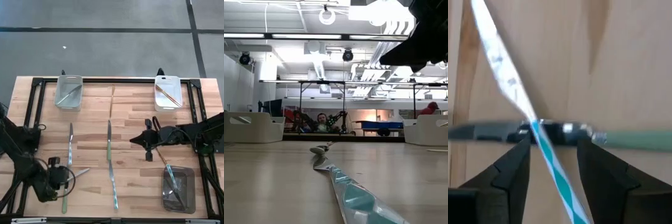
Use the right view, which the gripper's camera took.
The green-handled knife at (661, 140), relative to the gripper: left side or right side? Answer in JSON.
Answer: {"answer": "right"}
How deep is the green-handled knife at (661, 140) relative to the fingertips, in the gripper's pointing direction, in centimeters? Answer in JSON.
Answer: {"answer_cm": 4.5}
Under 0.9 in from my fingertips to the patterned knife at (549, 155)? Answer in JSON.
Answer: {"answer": false}
